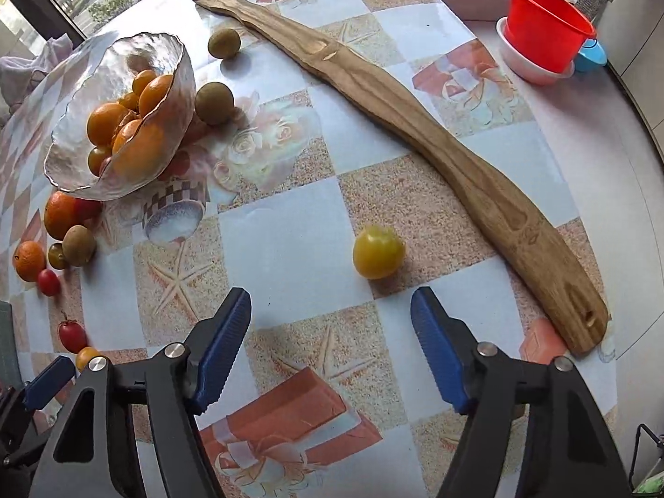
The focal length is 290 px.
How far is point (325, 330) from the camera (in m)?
0.12
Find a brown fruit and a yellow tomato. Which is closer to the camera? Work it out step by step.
Brown fruit: at (213, 101), depth ≈ 14.7 cm
Yellow tomato: at (379, 249), depth ≈ 11.2 cm
Depths: 11.2 < 14.7
Answer: yellow tomato
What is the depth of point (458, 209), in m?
0.13
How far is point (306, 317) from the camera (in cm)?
12.6
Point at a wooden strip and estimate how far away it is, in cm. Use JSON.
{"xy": [499, 206], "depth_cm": 11.6}
